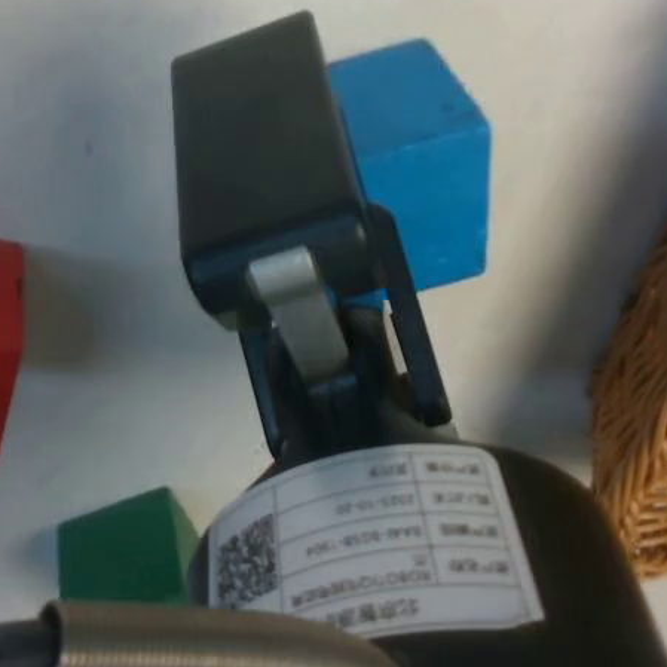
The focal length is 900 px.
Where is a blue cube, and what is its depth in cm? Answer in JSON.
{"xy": [418, 132], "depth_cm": 22.3}
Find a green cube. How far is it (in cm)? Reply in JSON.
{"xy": [128, 550], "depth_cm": 35.3}
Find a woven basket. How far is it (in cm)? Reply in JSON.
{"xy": [639, 394], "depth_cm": 30.7}
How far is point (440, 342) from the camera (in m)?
0.338
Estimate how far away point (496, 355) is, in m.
0.347
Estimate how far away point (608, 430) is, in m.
0.328
